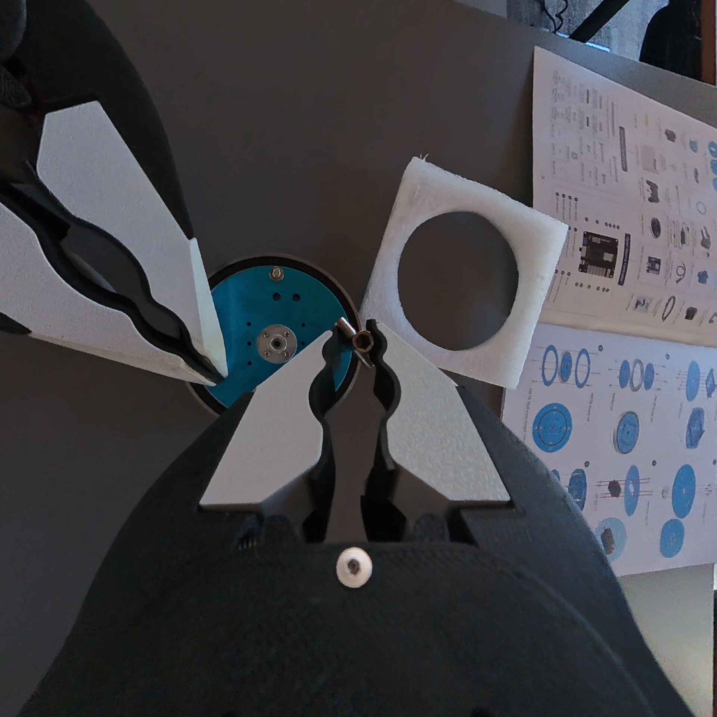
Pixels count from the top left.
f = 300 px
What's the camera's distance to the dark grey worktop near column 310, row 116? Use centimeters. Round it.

Roughly 18 cm

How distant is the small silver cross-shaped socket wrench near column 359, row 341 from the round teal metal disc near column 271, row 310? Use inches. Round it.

Roughly 2 in

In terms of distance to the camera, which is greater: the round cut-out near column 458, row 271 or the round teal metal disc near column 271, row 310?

The round cut-out

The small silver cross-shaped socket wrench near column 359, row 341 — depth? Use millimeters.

Roughly 129 mm

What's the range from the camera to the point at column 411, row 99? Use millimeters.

Roughly 200 mm

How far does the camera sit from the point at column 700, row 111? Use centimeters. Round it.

Roughly 28 cm

